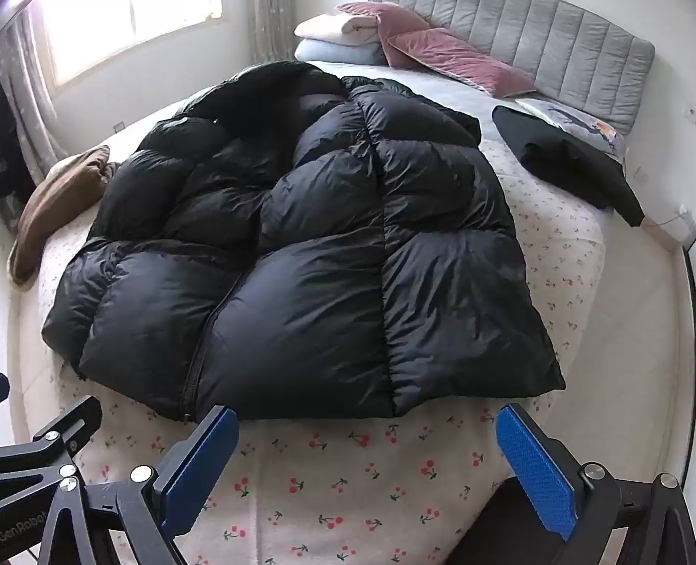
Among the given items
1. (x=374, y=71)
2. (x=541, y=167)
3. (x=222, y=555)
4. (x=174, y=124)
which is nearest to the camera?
(x=222, y=555)

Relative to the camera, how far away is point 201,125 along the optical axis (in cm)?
39.8

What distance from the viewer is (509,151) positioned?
0.64 meters

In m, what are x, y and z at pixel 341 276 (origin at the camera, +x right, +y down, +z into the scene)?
(-0.005, -0.005, 0.253)

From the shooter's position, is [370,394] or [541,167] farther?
[541,167]

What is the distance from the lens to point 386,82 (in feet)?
1.69

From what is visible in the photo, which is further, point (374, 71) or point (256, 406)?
point (374, 71)

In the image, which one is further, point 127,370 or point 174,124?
point 174,124

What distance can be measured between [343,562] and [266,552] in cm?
5.9

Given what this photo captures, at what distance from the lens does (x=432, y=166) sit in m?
0.32

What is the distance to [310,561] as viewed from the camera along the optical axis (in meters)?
0.15

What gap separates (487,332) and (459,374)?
0.141 feet

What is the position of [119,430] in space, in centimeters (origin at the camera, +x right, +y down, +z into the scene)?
(-23.2, 13.7, 21.8)

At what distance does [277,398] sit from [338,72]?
4.687 ft

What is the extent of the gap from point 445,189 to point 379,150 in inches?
3.71

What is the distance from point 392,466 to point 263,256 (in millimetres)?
244

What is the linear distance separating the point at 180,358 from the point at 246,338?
6.9 centimetres

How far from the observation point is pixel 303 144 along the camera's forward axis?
40.6 centimetres

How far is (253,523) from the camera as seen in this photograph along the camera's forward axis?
17.3 cm

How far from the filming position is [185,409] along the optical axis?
0.664 feet

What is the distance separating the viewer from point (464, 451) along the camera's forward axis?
0.723 ft

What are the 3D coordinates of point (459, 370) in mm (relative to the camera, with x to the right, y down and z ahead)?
(77, 61, 198)

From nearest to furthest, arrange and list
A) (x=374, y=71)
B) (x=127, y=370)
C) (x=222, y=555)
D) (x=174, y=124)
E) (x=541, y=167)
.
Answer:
(x=222, y=555)
(x=127, y=370)
(x=174, y=124)
(x=541, y=167)
(x=374, y=71)
